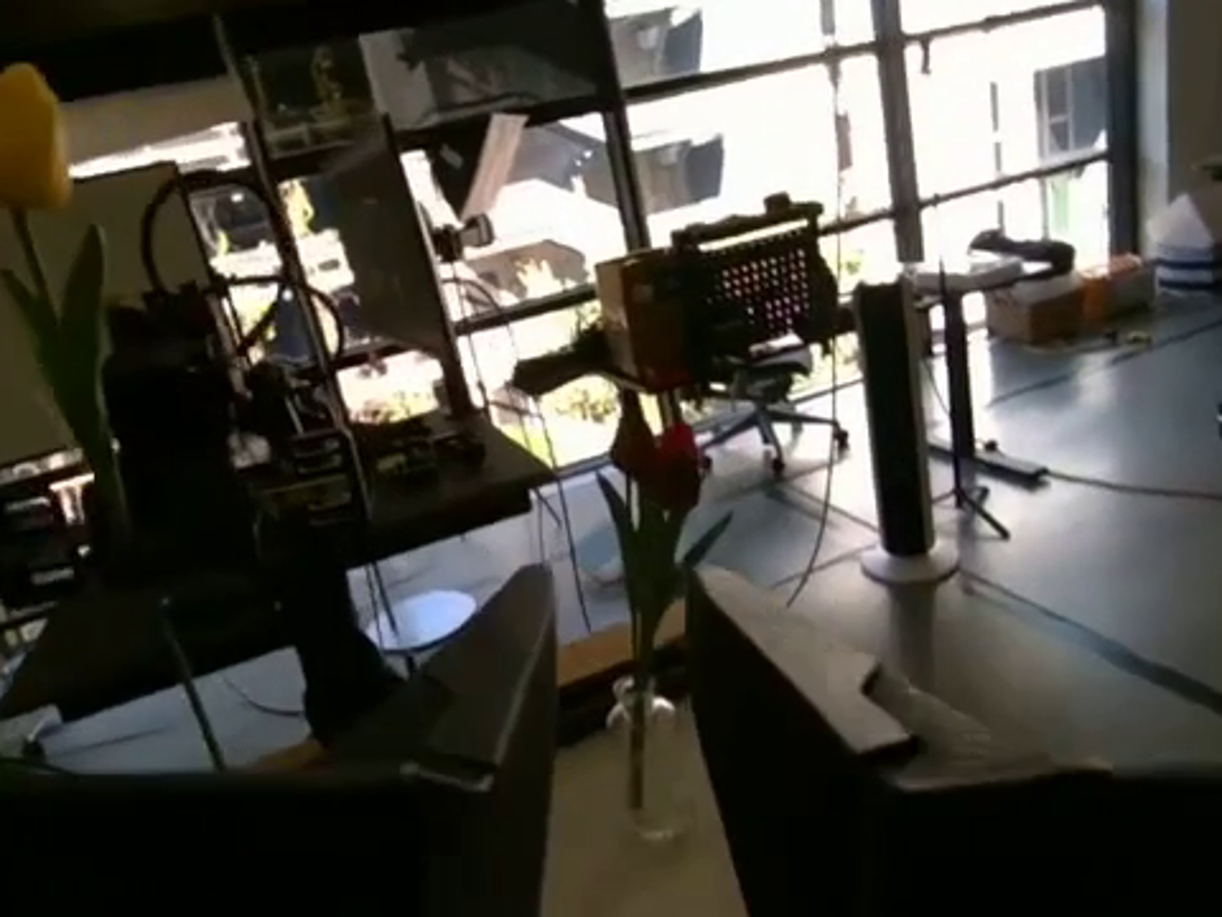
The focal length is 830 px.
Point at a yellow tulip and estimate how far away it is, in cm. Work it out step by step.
Pixel: (14, 115)
Edge pixels: (5, 71), (22, 207)
Apparent span = sqrt((22 - 5)^2 + (207 - 71)^2) = 137 px
True span: about 5.0 cm
Depth = focal length * true span / apparent span = 830 * 5.0 / 137 = 30.3 cm
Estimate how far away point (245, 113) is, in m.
3.367
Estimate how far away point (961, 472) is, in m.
3.150
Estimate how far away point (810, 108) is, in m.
4.091
